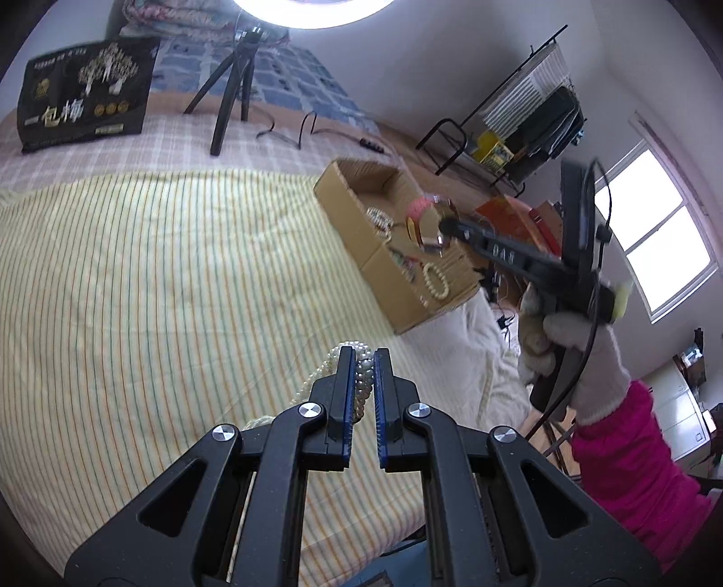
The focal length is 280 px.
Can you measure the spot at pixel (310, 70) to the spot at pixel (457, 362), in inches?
Around 45 in.
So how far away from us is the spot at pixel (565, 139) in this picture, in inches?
Around 67 in.
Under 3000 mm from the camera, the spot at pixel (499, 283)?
Yes.
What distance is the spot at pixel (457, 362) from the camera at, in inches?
Around 15 in.
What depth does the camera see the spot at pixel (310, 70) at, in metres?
Around 0.87 m.
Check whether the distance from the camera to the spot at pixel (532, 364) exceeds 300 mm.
No.
